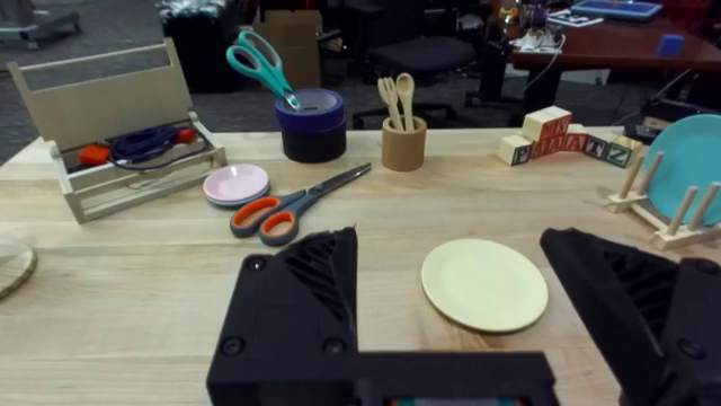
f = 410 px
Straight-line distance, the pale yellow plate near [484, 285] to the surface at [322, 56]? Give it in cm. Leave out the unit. 320.6
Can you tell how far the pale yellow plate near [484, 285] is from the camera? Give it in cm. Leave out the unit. 38.6
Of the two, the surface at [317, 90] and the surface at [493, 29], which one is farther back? surface at [493, 29]
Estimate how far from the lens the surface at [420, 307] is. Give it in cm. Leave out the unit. 37.2
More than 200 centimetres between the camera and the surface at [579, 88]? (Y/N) Y
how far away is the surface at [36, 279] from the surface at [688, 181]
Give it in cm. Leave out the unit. 68.1
